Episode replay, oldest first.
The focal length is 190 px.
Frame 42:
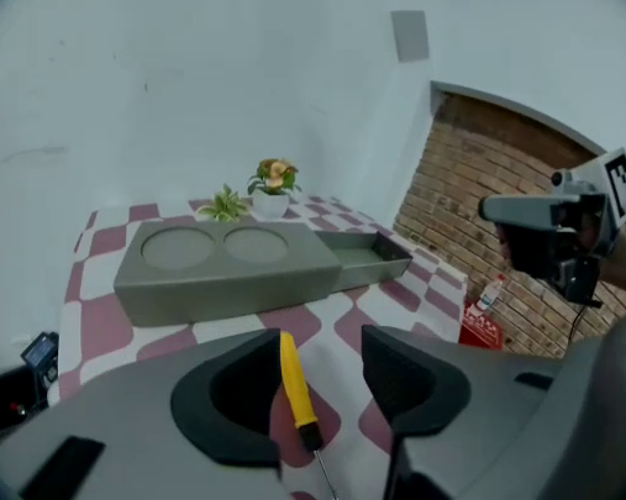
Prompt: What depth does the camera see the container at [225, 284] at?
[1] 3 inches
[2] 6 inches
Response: [2]

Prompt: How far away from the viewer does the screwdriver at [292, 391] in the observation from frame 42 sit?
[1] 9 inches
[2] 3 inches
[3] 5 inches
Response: [3]

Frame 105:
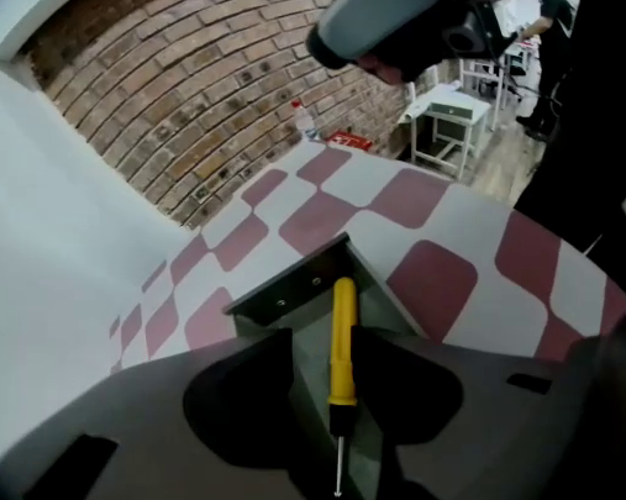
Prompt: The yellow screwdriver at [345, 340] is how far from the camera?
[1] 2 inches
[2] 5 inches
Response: [2]

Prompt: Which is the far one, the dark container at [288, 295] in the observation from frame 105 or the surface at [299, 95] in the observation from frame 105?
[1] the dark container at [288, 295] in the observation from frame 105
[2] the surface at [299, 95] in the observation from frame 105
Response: [2]

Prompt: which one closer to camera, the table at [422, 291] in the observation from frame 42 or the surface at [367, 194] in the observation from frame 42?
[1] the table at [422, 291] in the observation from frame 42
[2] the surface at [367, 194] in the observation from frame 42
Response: [1]

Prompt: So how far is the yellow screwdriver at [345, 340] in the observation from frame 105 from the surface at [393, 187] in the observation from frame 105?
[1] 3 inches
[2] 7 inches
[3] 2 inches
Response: [2]

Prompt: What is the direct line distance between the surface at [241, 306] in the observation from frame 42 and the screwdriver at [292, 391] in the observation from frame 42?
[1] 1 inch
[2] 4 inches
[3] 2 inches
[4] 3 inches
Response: [2]

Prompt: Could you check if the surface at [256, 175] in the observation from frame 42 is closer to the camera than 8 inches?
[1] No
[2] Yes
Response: [1]

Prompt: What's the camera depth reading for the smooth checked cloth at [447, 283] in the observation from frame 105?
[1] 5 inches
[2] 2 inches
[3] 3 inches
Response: [1]

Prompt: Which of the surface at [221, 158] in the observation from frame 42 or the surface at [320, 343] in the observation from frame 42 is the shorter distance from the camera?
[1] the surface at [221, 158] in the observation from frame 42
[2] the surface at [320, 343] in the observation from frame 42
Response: [2]

